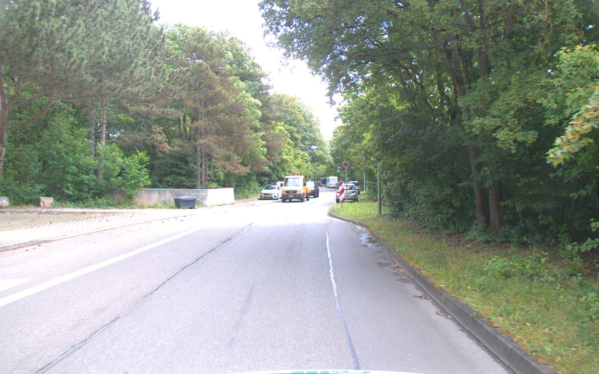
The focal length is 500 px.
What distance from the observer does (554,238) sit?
10.0m

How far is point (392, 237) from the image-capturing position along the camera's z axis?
1262cm

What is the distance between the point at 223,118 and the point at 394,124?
78.0 feet

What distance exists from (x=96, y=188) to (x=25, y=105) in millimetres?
5193

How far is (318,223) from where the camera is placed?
19514 millimetres

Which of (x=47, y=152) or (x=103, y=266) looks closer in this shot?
(x=103, y=266)

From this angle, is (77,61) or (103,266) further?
(77,61)

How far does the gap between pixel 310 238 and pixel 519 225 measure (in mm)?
5965

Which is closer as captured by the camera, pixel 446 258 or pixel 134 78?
pixel 446 258

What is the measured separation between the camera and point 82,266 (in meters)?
9.29

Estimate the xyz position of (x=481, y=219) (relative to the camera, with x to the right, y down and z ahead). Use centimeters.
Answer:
(380, 73, 1081)

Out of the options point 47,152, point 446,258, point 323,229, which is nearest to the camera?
point 446,258

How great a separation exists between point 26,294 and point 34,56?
1314 cm

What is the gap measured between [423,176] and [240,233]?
18.7 feet

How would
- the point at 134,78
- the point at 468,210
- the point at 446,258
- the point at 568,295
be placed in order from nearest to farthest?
1. the point at 568,295
2. the point at 446,258
3. the point at 468,210
4. the point at 134,78

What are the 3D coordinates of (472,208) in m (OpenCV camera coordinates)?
(4.01, 0.56, 11.98)

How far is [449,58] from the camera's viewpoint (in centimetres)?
1061

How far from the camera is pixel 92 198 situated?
88.9ft

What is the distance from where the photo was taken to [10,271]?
8751 mm

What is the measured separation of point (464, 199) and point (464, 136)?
2326mm

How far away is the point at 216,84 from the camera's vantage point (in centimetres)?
3731

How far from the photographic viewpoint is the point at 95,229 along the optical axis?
16.3 meters

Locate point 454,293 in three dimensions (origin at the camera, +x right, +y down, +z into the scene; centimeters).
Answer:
(190, 133, 640)
